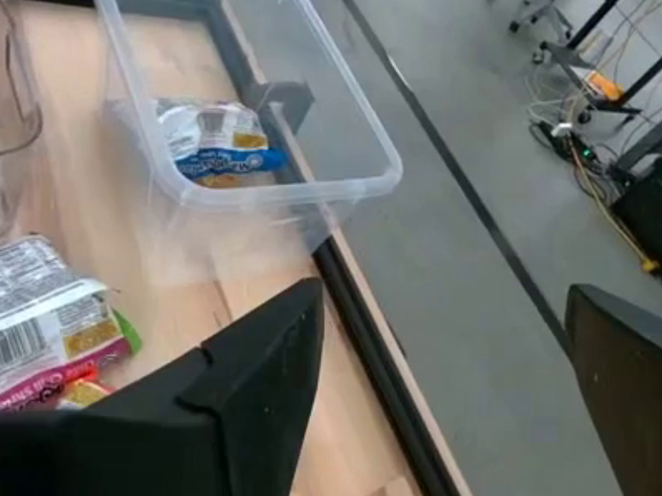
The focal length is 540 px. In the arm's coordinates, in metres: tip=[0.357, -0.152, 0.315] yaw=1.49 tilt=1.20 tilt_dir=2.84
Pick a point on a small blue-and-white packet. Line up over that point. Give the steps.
Small blue-and-white packet: at (218, 143)
Spot straight below the gripper: below the image
Gap right in the image ≈ -0.049 m
Gap up in the image ≈ 0.320 m
Image right, in the arm's axes = (cos(yaw), sin(yaw)) = (cos(1.49), sin(1.49)) = (0.081, 0.997)
Image up, in the arm's axes = (-sin(yaw), cos(yaw)) = (-0.997, 0.081)
Move = gap right * image right + gap up * image up = -0.049 * (0.081, 0.997) + 0.320 * (-0.997, 0.081) = (-0.323, -0.023) m
Target = tip + move = (0.357, -0.152) + (-0.323, -0.023) = (0.034, -0.175) m
Length of the move = sqrt((-0.323)^2 + (-0.023)^2) = 0.324 m
Lined up before moving (within 0.02 m)? 0.324 >= 0.02, so no
